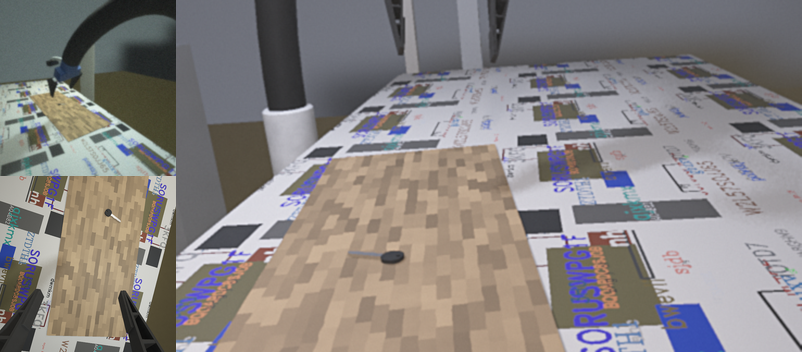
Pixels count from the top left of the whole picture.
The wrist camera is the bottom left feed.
In the photo, does the key appear to the left of the hand?
A. No B. Yes
-> A. No
how far forward must the claw go to be level with the key
A. 374 millimetres B. 226 millimetres
-> B. 226 millimetres
